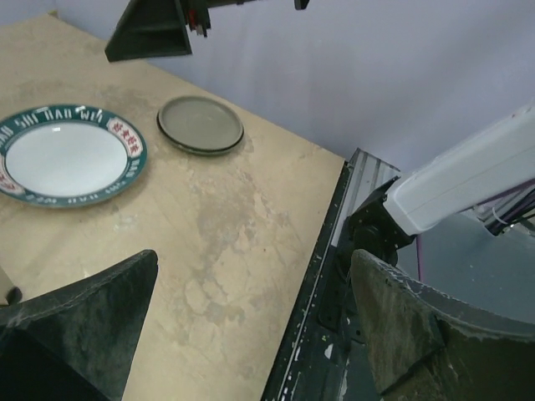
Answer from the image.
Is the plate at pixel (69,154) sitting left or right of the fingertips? left
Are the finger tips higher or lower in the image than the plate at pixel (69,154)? lower
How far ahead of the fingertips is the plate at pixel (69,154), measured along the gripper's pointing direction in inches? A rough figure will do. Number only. 11
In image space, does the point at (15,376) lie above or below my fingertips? below
